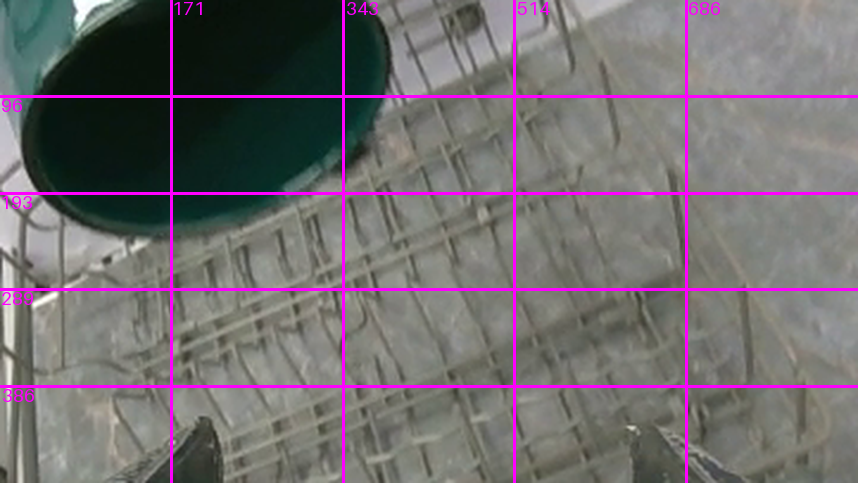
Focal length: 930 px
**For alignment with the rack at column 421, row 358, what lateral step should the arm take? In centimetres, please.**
Left 0.6 cm

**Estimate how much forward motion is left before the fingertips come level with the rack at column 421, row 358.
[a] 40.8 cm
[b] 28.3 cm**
b

